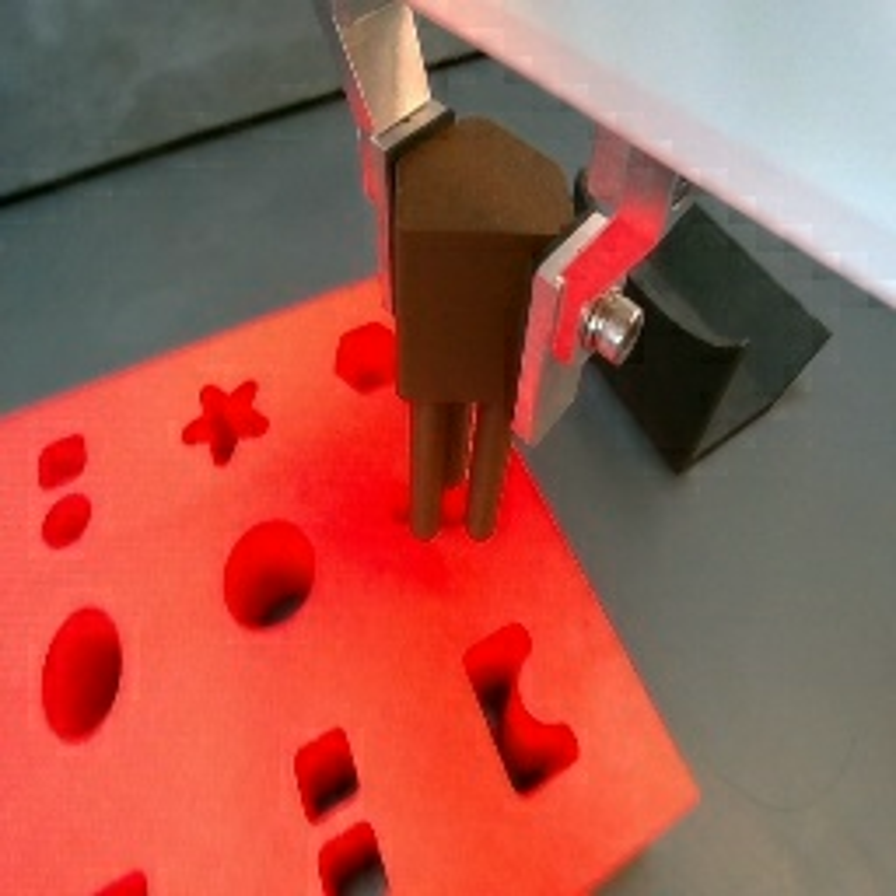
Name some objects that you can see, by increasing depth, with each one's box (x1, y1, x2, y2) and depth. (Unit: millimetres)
1. red shape sorting board: [0, 284, 696, 896]; 197 mm
2. black curved block: [595, 206, 830, 472]; 344 mm

